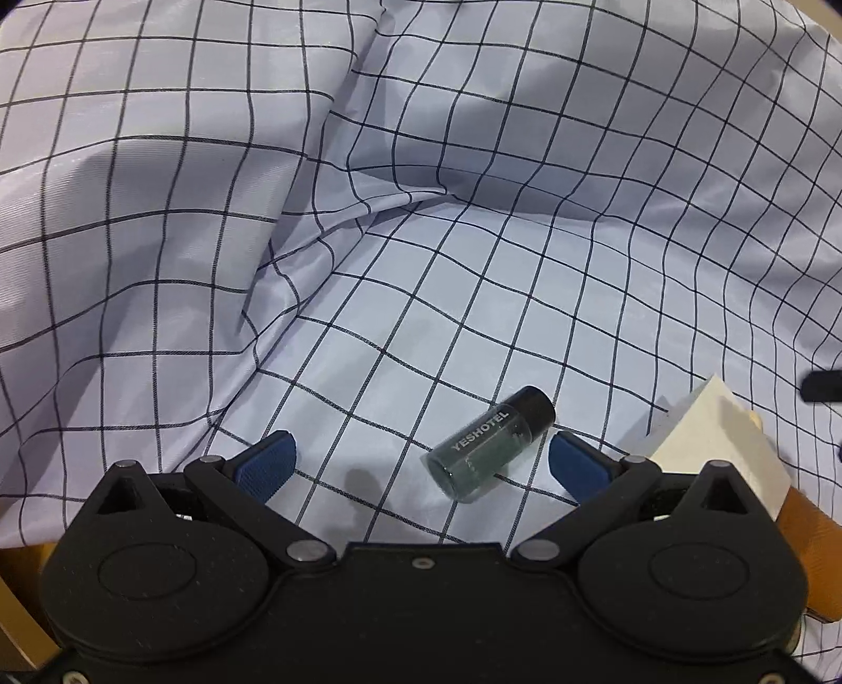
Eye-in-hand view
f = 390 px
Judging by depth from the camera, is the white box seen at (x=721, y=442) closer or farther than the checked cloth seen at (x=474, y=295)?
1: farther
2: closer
2
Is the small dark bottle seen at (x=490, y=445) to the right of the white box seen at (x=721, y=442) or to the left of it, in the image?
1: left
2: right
1
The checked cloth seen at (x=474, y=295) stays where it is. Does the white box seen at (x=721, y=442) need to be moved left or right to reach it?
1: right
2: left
2
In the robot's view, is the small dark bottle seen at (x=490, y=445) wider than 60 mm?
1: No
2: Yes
1
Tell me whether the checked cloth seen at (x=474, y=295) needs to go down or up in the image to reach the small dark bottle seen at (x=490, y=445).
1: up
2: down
2
